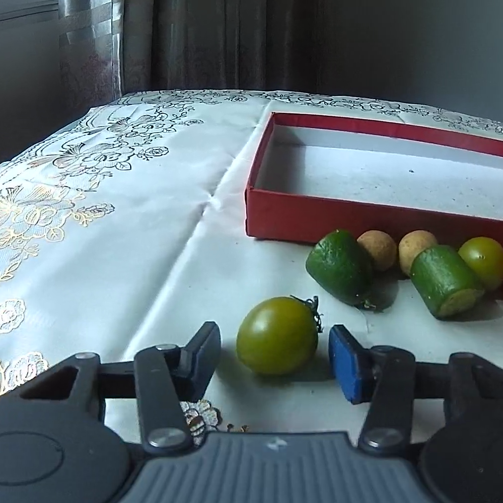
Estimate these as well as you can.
(1) Estimate the distance from the camera to the green tomato near (276, 336). (in centimeters) No need to be exact. Return JSON.
Solution: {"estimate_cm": 14}
(2) Estimate the distance from the camera to the red box near (321, 175). (in centimeters) No need to be exact. Return JSON.
Solution: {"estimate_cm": 32}
(3) Please work out how wide the green tomato near (276, 336) is. (in centimeters) No need to be exact. Return JSON.
Solution: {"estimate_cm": 3}
